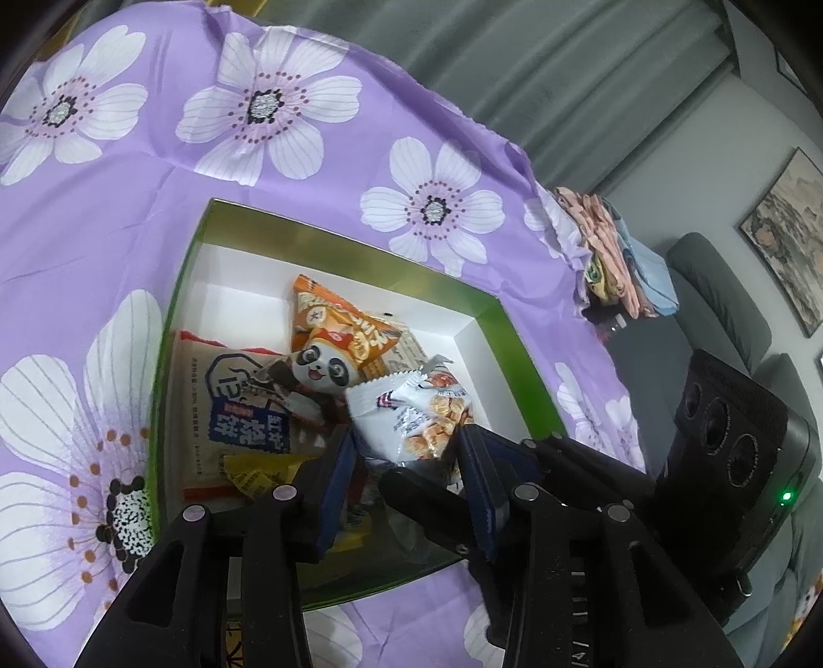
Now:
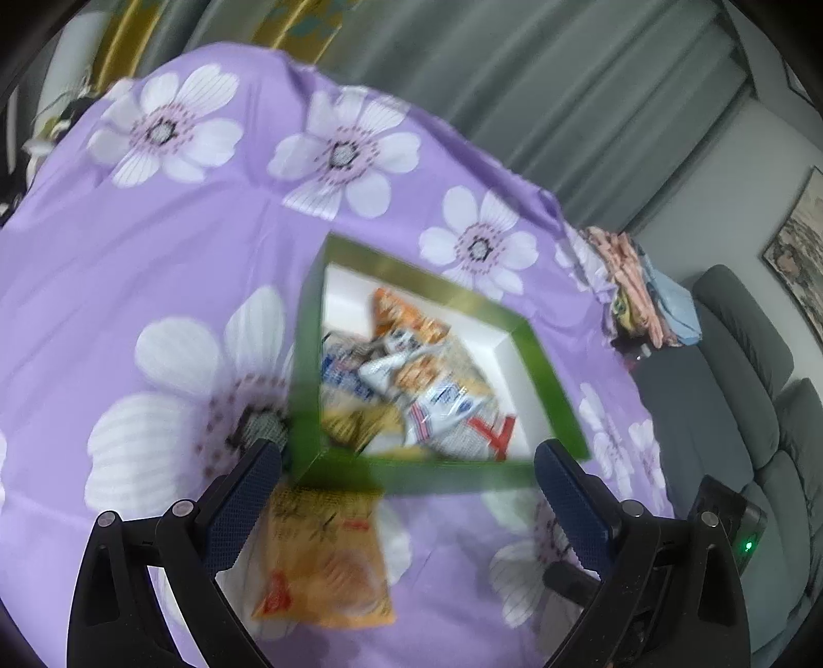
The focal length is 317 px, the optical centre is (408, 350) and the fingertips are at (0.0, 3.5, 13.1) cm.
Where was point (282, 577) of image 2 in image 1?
out of view
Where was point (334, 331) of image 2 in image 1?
[230, 349]
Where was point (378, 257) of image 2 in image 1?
[294, 226]
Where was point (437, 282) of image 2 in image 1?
[378, 257]
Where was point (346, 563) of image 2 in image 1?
out of view
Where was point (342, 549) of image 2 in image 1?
out of view
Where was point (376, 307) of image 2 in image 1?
[295, 304]
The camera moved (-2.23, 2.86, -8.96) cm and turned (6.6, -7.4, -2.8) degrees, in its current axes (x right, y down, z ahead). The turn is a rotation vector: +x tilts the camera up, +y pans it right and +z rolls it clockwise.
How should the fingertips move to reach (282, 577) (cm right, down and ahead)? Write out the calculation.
Same point in image 1: out of view, so can't triangulate
Depth ≈ 11.7 cm
Right of the camera ≈ -6.2 cm
Down from the camera ≈ 11.1 cm
Offset = (right, down, depth) − fingertips = (-6.2, 11.1, 11.7) − (0.0, 3.5, 13.1) = (-6.2, 7.6, -1.4) cm
Between the fingers? no
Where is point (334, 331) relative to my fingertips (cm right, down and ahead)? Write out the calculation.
Same point in image 1: (230, 349)
Lens distortion: too large to triangulate
Depth ≈ 26.2 cm
Right of the camera ≈ -6.3 cm
Down from the camera ≈ -1.6 cm
Offset = (right, down, depth) − fingertips = (-6.3, -1.6, 26.2) − (0.0, 3.5, 13.1) = (-6.3, -5.1, 13.1) cm
Between the fingers? no
